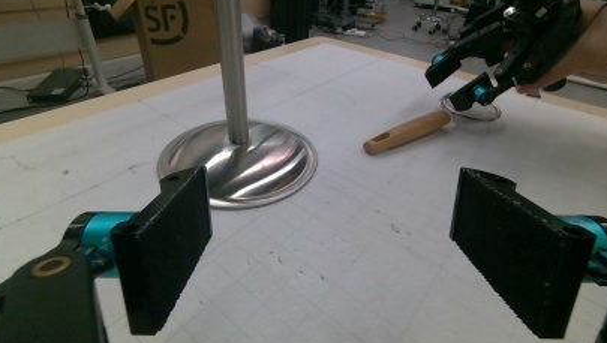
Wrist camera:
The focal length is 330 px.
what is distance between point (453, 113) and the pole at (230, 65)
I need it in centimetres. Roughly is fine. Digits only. 31
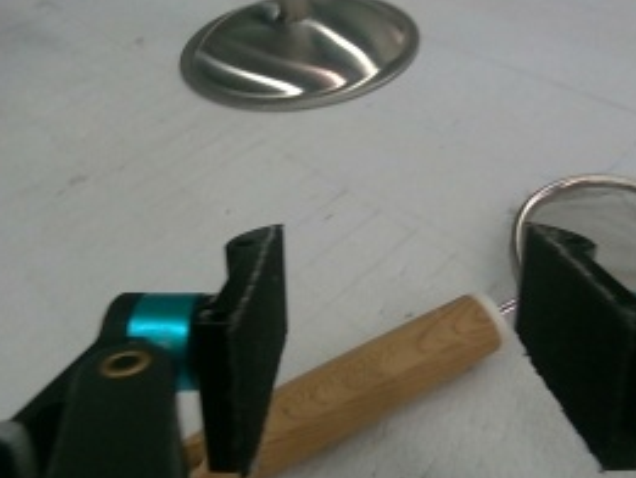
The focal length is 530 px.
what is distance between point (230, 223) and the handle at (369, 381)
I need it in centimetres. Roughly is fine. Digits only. 11
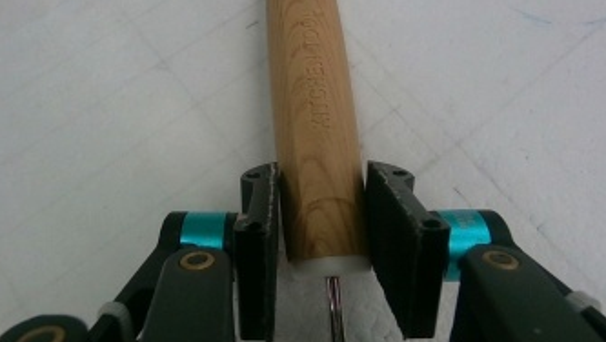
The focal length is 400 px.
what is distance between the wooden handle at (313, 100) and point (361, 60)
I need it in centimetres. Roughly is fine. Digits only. 5
